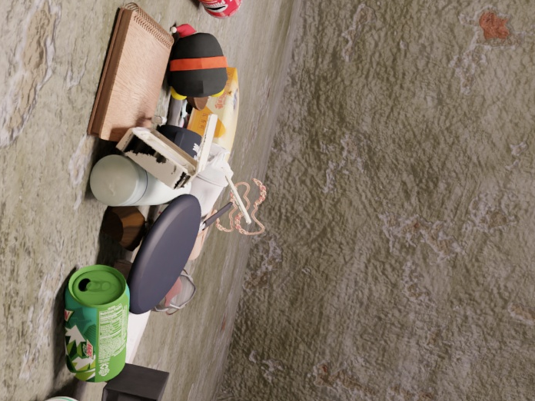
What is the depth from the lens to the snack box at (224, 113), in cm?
136.7
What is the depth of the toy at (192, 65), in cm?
111.7
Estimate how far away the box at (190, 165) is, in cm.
91.3
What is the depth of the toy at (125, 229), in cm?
102.1
